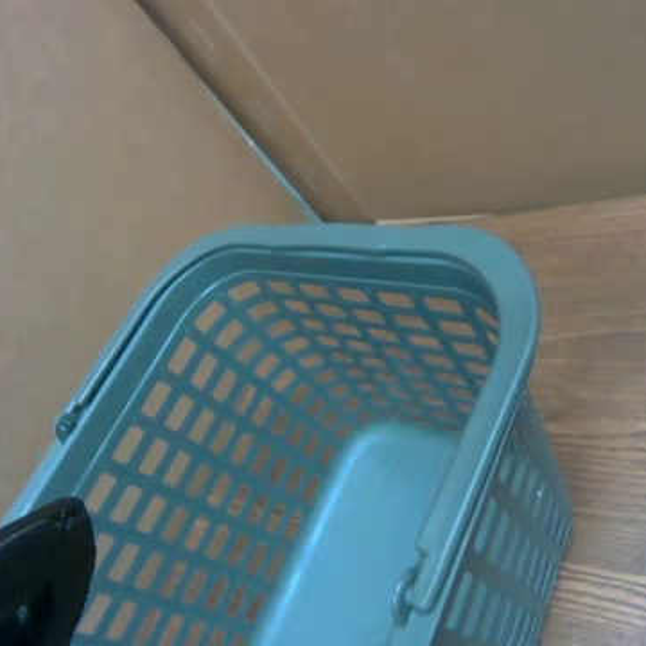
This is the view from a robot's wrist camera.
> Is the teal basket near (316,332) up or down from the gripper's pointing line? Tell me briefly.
It's down in the gripper's frame.
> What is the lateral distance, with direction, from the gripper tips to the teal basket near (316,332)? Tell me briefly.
For the teal basket near (316,332): 0.057 meters to the left.
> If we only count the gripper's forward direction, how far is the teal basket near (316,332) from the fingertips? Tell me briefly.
Roughly 0.346 meters.
